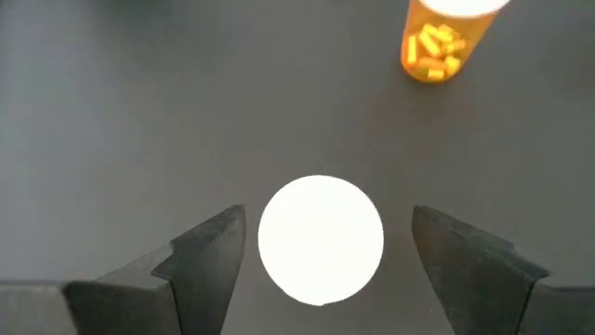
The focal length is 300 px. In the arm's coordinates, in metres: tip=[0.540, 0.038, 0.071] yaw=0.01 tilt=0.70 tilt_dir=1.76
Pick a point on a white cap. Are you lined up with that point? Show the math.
White cap: pixel (322, 239)
Spot straight below the gripper: (328, 222)
Offset right in the picture ≈ -0.003 m
Offset up in the picture ≈ -0.006 m
Picture right, in the arm's axes = (cos(yaw), sin(yaw)) = (cos(0.01), sin(0.01)) = (1.000, 0.010)
Picture up, in the arm's axes = (-sin(yaw), cos(yaw)) = (-0.010, 1.000)
Move = offset right * picture right + offset up * picture up = -0.003 * (1.000, 0.010) + (-0.006) * (-0.010, 1.000) = (-0.003, -0.006) m
Goal = tip + move = (0.540, 0.038) + (-0.003, -0.006) = (0.537, 0.032) m
Distance to move = sqrt((-0.003)^2 + (-0.006)^2) = 0.007 m
Lined up (within 0.02 m)? 0.007 < 0.02, so yes
